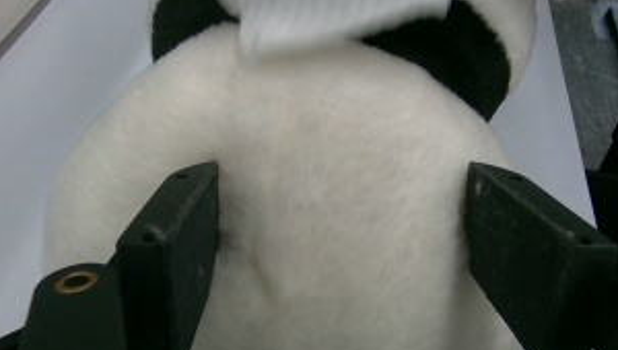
Of the two, the surface at x=5, y=295 and the surface at x=612, y=13, which is closest to the camera? The surface at x=5, y=295 is nearer the lens.
Of the two, the surface at x=439, y=198 and the surface at x=596, y=77, which is closest to the camera? The surface at x=439, y=198 is nearer the lens.
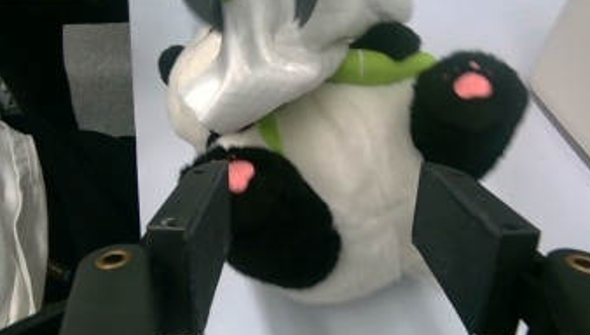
Of the two, the surface at x=34, y=72 and the surface at x=344, y=119, which is closest to the camera? The surface at x=344, y=119 is nearer the lens.
Of the two, the surface at x=283, y=304 and the surface at x=332, y=9, which is closest to the camera? The surface at x=332, y=9 is nearer the lens.
